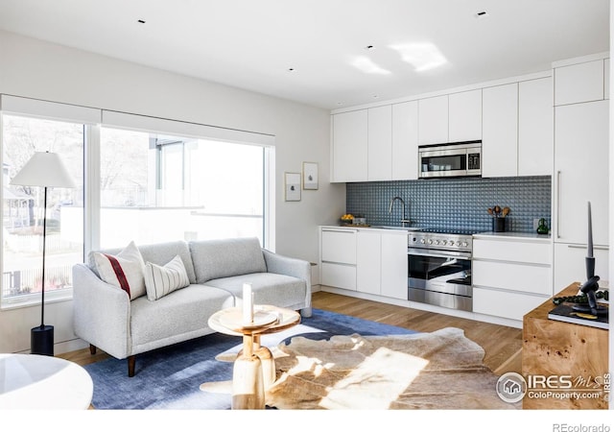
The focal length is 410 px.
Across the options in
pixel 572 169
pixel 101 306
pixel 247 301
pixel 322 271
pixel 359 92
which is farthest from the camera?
pixel 322 271

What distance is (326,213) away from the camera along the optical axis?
5.81 meters

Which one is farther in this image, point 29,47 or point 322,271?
point 322,271

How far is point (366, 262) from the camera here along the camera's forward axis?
5.20 m

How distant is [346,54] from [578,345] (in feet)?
9.15

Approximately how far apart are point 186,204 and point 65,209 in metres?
1.17

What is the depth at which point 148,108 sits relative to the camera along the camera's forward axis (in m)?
3.89

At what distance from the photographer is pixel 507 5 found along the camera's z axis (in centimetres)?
267

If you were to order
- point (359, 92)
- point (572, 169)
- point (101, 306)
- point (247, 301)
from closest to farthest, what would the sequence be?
point (247, 301), point (101, 306), point (572, 169), point (359, 92)

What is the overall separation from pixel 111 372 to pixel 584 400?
9.30 feet

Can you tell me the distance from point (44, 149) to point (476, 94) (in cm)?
415

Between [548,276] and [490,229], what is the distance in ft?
3.26

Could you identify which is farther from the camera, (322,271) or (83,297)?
(322,271)

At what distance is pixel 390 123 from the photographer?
5.16 m

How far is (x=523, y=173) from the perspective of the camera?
4.14 metres

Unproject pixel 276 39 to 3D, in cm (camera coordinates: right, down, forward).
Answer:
(-24, -138, 326)

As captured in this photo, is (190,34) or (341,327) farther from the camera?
(341,327)

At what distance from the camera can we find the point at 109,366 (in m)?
3.05

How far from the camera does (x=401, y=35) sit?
10.4 ft

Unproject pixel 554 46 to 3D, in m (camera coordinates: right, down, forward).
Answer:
(2.01, -1.38, 3.37)

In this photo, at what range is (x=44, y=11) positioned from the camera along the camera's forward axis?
2734 millimetres

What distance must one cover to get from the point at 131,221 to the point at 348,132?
303 cm

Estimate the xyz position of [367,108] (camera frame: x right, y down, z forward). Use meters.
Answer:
(0.79, -1.39, 5.38)
